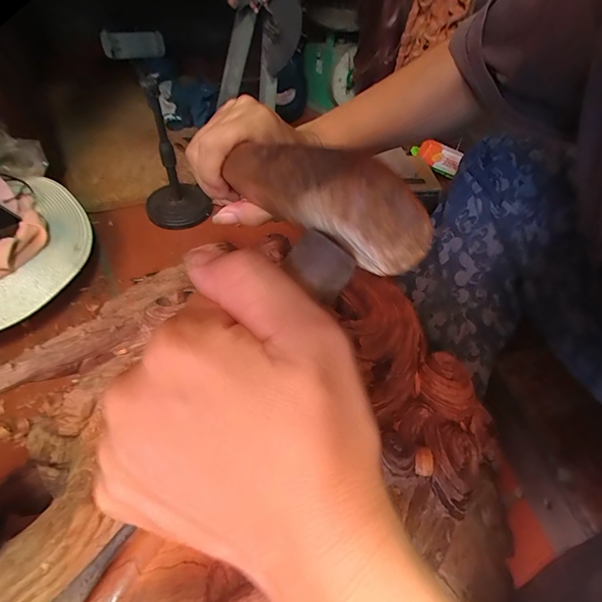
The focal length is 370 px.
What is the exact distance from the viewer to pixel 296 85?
911 millimetres

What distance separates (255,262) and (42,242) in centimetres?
45.7

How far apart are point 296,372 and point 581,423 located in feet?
1.309

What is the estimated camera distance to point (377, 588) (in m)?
0.091

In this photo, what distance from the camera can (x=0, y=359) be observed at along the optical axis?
45.6cm

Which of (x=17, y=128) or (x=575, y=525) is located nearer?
(x=575, y=525)

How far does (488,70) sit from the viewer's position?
0.298 metres

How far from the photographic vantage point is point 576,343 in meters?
0.384

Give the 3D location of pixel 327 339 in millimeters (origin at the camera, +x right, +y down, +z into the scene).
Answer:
(8, 11, 107)

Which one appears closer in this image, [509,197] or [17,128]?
[509,197]

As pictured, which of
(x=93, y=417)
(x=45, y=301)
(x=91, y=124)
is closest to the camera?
(x=93, y=417)

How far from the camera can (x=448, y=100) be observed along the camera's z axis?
324 mm

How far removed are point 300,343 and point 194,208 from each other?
23.59 inches

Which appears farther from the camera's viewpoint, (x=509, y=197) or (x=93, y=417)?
(x=509, y=197)

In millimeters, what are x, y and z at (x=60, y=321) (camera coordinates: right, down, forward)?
(-315, 27, 491)

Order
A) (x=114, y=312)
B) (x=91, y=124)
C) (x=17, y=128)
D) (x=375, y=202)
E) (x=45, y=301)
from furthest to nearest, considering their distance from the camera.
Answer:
(x=91, y=124) → (x=17, y=128) → (x=45, y=301) → (x=114, y=312) → (x=375, y=202)

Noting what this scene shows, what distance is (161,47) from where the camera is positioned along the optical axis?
472mm

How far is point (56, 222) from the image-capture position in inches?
19.15

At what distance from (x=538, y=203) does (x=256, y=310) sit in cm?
45.2

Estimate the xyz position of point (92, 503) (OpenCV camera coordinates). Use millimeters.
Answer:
(-105, 101, 188)

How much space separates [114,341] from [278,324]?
0.148m

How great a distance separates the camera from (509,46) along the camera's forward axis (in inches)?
10.63

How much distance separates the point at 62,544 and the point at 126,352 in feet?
0.310
